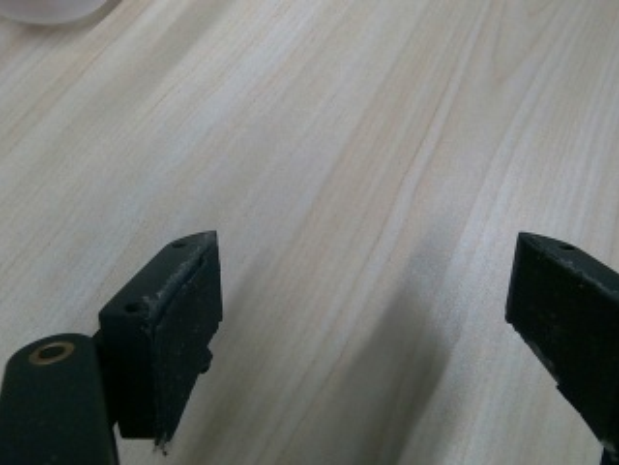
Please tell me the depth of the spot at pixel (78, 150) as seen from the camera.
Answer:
127 mm
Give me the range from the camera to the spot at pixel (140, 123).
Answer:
132 mm
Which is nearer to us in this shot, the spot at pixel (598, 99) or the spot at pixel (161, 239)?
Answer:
the spot at pixel (161, 239)
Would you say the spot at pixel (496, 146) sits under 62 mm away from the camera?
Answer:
no
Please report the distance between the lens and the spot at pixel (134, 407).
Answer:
69 mm
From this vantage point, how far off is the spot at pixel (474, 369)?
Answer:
120 mm
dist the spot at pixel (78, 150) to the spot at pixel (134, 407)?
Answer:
89 mm
